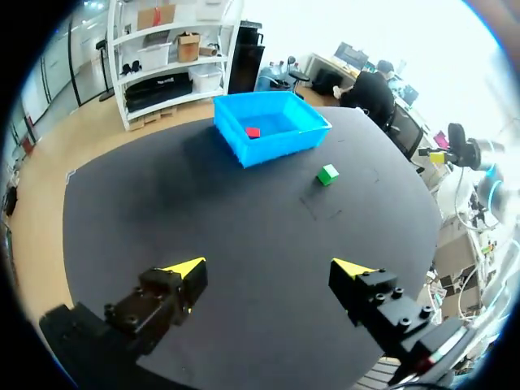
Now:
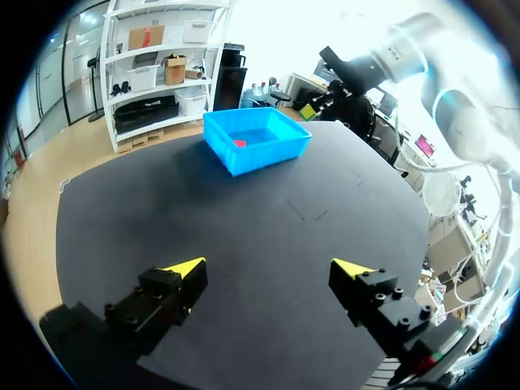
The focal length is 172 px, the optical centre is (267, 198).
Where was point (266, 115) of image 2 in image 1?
[283, 100]
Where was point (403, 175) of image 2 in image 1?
[418, 171]
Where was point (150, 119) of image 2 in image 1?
[163, 96]
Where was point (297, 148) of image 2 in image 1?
[315, 138]
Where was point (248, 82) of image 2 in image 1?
[265, 60]
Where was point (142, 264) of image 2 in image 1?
[145, 263]
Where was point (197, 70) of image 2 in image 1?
[212, 47]
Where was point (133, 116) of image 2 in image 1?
[145, 94]
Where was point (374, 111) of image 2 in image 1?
[395, 100]
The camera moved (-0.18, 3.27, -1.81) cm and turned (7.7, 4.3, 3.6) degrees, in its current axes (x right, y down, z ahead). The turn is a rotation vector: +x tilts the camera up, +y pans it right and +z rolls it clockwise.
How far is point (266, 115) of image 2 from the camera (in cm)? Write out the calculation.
In image 1: (283, 100)
Lens distortion: too large to triangulate
Depth by eye ≈ 46.8 cm
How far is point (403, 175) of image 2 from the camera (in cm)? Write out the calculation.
In image 1: (418, 171)
Lens distortion: too large to triangulate
Depth by eye ≈ 134.4 cm
